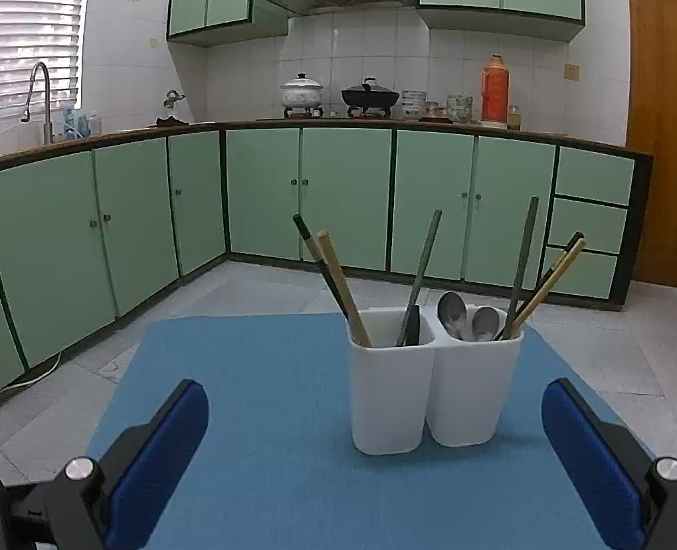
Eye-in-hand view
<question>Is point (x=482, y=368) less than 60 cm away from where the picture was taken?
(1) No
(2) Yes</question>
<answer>(2) Yes</answer>
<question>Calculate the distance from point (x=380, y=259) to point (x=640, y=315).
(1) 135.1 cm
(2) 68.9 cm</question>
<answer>(1) 135.1 cm</answer>
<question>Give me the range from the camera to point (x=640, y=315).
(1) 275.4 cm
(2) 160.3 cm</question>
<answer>(2) 160.3 cm</answer>
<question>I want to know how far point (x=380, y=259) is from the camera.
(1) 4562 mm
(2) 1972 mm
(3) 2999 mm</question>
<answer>(2) 1972 mm</answer>
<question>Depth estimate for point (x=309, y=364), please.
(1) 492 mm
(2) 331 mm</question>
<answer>(1) 492 mm</answer>
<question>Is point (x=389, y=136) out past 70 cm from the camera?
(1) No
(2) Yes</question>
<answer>(2) Yes</answer>
